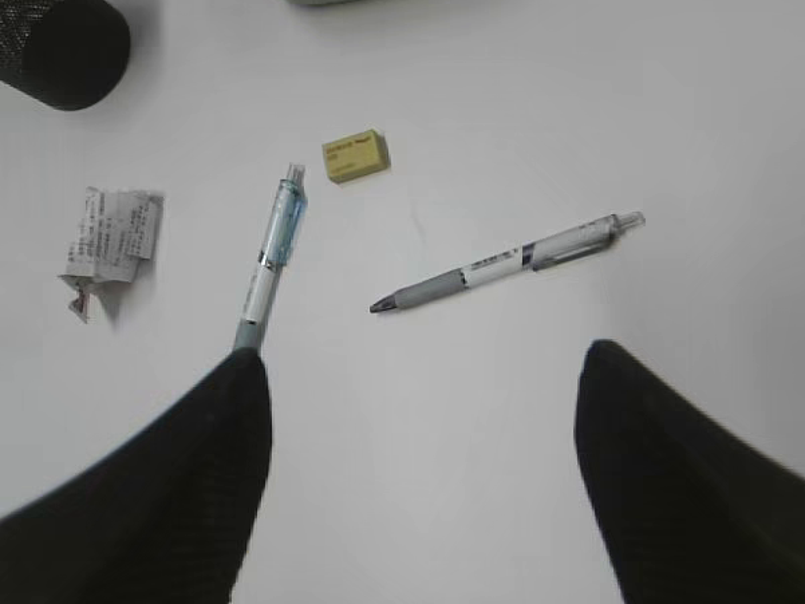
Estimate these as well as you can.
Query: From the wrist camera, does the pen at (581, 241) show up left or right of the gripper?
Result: Right.
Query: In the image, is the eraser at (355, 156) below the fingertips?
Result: No.
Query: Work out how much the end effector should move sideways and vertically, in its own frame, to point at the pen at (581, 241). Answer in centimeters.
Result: Right: 8.2 centimeters, down: 5.5 centimeters.
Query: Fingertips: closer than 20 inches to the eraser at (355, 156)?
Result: Yes.
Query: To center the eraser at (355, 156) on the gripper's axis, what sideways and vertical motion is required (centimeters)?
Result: Left: 3.3 centimeters, down: 2.5 centimeters.
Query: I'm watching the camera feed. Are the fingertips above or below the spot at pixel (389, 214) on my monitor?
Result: Below.
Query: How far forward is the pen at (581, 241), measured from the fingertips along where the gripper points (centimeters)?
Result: 19.9 centimeters.
